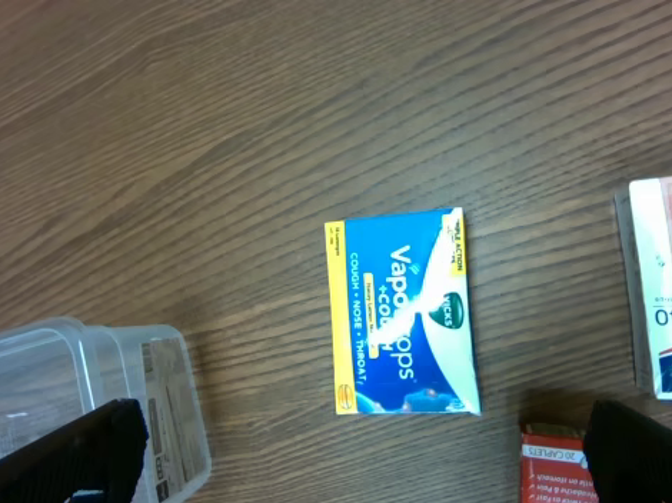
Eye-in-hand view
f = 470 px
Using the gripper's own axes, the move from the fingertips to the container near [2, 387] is 0.288 meters left, 0.179 meters down and 0.217 meters forward.
